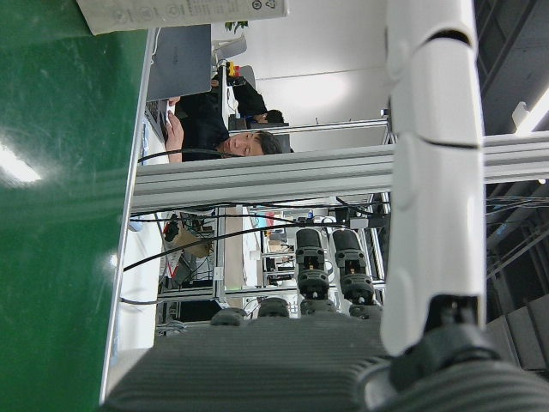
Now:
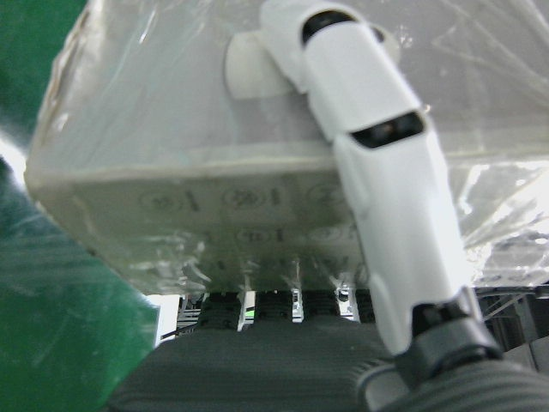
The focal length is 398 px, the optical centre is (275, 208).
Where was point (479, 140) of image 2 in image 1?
out of view
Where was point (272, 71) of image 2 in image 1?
out of view
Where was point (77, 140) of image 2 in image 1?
out of view
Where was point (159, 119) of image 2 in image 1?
out of view
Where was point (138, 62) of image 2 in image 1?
out of view
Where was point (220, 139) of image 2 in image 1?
out of view
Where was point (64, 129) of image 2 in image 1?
out of view
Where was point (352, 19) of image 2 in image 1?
out of view
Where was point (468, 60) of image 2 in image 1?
out of view
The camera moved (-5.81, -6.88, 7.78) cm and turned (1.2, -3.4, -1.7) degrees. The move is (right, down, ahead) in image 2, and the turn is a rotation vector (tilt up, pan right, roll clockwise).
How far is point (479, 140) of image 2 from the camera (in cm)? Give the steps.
In image 1: out of view, so can't triangulate
Estimated depth ≈ 7.7 cm
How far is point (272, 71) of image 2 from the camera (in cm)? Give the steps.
In image 1: out of view, so can't triangulate
Estimated depth ≈ 8.8 cm
